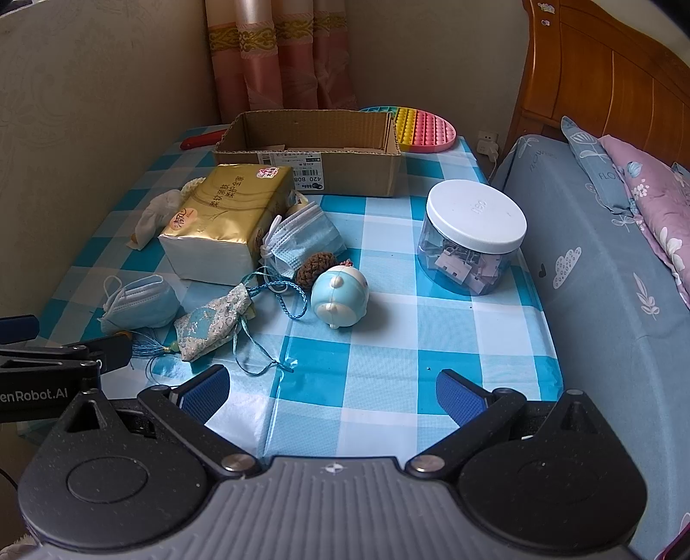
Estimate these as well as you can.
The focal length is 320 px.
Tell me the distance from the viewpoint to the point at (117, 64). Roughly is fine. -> Close to 0.31 meters.
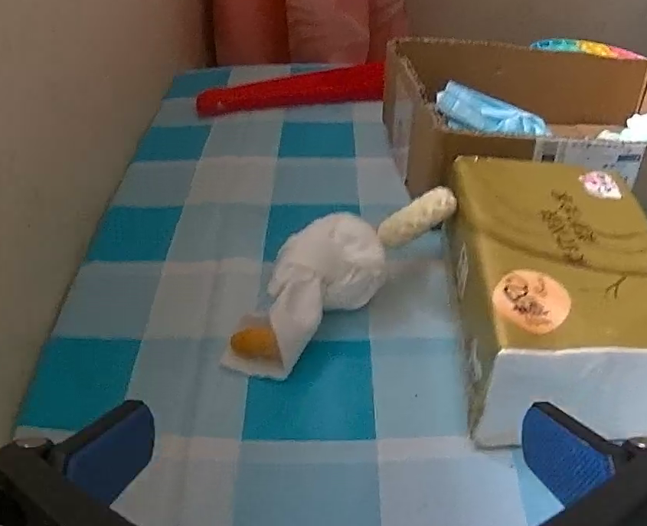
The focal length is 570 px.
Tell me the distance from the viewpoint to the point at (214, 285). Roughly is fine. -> Close to 0.30 meters.
